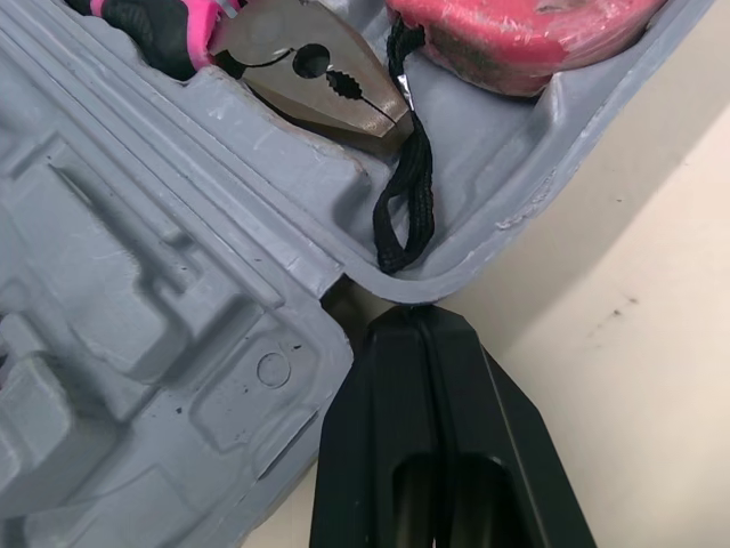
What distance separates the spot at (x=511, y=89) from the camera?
Maybe 4.0 inches.
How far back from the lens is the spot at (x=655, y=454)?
Close to 3.4 inches.
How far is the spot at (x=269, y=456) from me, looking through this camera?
The camera is 3.2 inches from the spot at (x=269, y=456).
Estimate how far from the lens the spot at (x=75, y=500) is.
It's roughly 4.1 inches from the lens.
